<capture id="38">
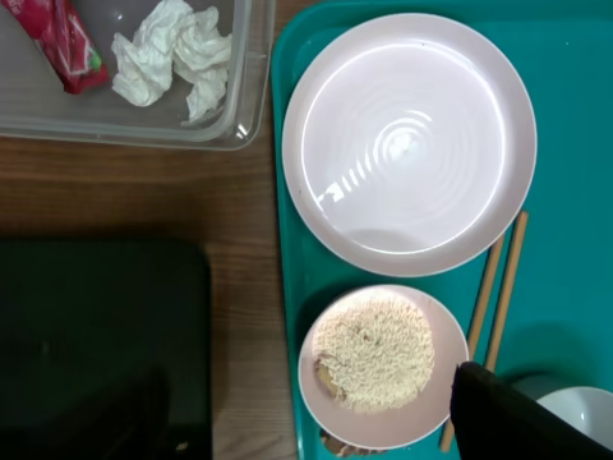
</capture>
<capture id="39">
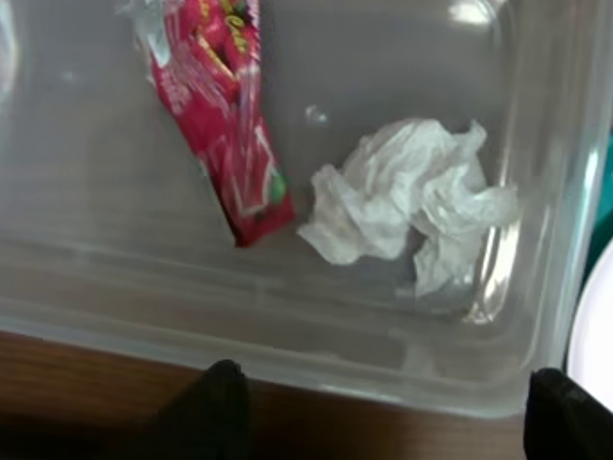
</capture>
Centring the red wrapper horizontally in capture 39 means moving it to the right.
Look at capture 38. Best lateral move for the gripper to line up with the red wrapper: left.
